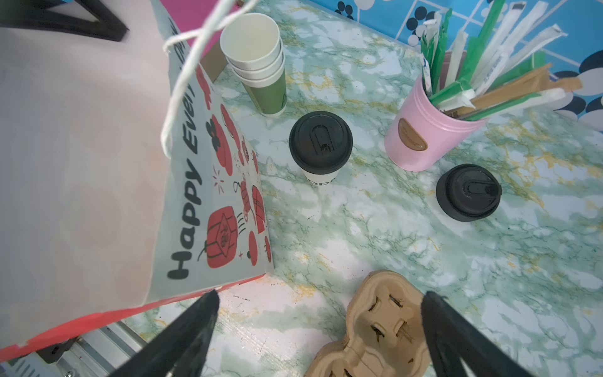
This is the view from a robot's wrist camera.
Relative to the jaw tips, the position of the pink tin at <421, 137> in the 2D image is higher.
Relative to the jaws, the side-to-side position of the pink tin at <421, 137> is 15.0cm to the right.
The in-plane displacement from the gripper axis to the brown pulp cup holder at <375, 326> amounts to 8.3cm to the right and 20.3cm down.
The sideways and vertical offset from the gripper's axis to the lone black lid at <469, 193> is 25.4cm to the right and 7.9cm down.
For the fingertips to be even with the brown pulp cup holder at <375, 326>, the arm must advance 11.5cm.
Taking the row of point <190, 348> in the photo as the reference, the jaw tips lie above it.
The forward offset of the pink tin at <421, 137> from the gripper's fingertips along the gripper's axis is 23.4cm.
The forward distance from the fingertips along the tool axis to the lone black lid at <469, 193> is 24.5cm.
